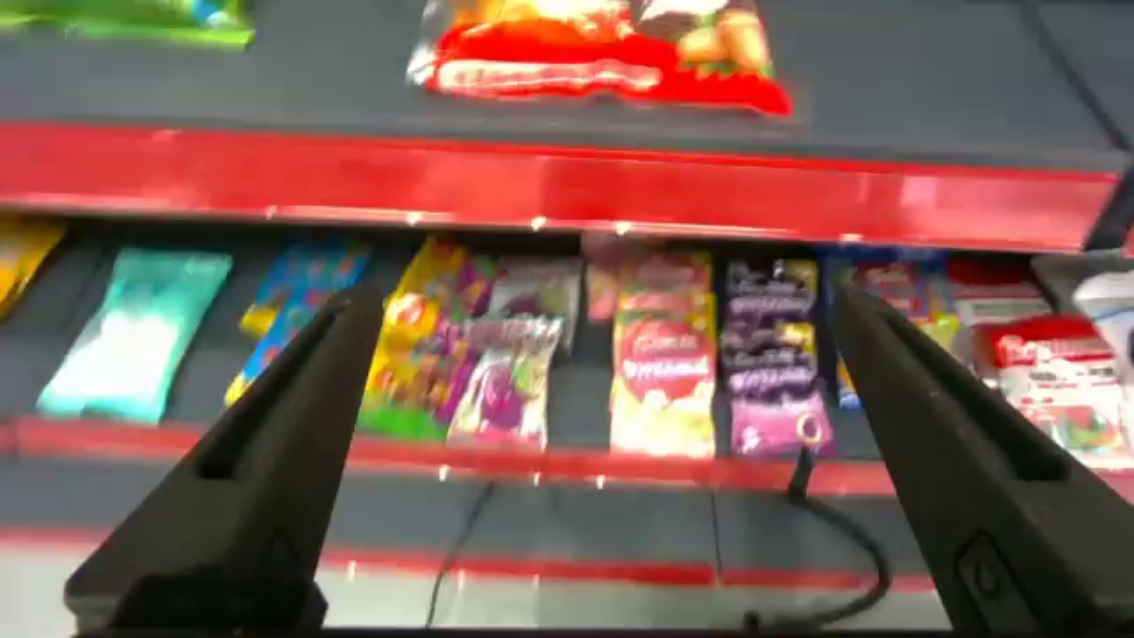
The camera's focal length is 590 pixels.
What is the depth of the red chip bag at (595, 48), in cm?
28.0
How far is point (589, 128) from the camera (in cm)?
27.1
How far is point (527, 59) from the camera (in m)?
0.277
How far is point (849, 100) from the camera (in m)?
0.289
